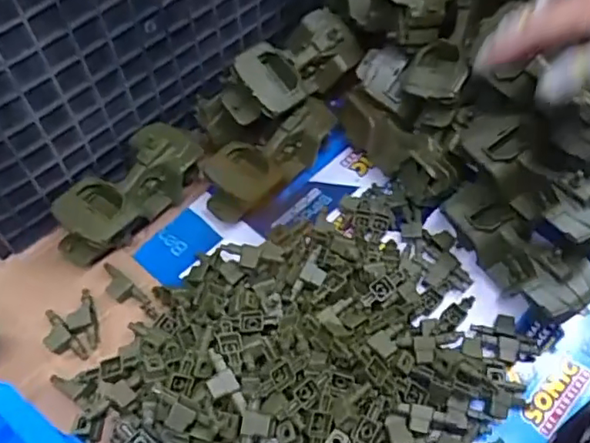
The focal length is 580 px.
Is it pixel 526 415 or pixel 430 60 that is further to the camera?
pixel 430 60

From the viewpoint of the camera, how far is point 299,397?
50.7 centimetres

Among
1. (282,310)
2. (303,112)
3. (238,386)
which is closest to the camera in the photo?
(238,386)

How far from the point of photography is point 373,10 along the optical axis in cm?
62.3

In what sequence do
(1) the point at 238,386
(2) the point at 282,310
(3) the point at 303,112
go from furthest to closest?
(3) the point at 303,112 → (2) the point at 282,310 → (1) the point at 238,386

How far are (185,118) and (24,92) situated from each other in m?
0.196

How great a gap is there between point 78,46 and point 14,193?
16.5 centimetres

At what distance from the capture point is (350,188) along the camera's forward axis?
708mm

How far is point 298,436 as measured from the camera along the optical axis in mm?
496

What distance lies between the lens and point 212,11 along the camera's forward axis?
0.667 m

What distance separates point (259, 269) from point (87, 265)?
188 millimetres

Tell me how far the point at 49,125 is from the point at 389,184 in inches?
14.54

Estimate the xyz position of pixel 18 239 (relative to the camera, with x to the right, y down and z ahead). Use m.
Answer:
(-0.299, 0.021, 0.655)

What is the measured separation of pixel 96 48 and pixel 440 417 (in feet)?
1.562

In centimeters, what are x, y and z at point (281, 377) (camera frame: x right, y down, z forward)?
(-1.1, 14.3, 52.2)

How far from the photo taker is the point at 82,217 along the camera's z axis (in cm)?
60.8

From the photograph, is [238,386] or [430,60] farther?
[430,60]

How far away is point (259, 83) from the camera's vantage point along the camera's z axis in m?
0.632

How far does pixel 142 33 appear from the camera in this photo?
607 millimetres

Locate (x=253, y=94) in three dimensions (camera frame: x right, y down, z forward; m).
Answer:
(-0.042, -0.133, 0.629)

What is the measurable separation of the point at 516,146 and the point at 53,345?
508 millimetres

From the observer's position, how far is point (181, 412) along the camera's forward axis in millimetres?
501

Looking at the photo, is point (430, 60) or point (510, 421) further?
point (430, 60)
